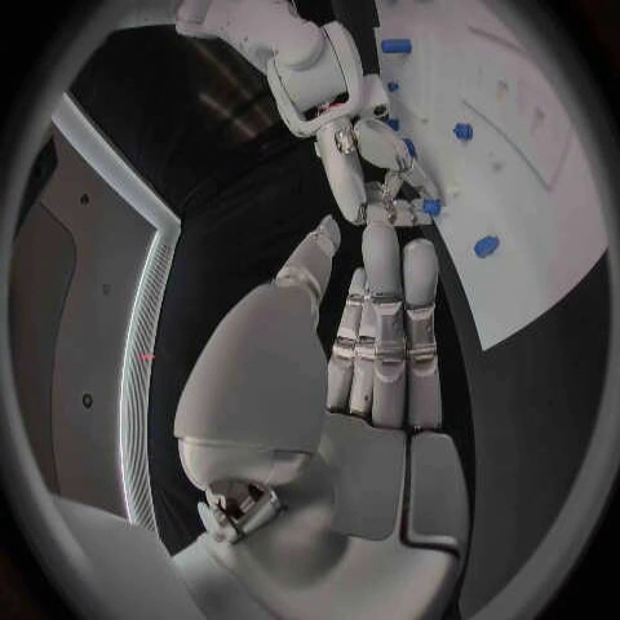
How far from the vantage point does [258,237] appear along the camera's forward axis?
98.4 centimetres

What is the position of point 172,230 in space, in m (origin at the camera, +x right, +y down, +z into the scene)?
(-1.245, -0.568, 1.205)

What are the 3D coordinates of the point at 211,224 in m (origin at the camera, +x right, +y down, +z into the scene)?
(-0.818, -0.555, 1.210)

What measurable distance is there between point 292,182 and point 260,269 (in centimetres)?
55.1

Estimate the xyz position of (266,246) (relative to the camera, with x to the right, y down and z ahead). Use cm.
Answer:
(-26.2, -29.0, 94.0)

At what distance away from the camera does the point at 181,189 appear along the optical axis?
46.95 inches

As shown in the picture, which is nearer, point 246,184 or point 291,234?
point 291,234

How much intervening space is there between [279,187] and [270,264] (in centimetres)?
51.6

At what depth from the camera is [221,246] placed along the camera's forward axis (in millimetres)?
1072

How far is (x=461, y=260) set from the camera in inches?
7.53

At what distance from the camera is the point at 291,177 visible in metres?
1.085

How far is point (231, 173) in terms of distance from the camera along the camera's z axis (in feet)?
4.141

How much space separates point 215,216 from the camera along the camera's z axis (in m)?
1.232

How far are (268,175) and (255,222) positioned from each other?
0.420 metres

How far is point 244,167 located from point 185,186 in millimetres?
576

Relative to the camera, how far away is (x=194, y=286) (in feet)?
3.356

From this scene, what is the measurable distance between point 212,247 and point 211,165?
631mm

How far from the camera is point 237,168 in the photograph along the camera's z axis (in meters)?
1.243

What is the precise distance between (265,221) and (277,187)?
0.835 feet
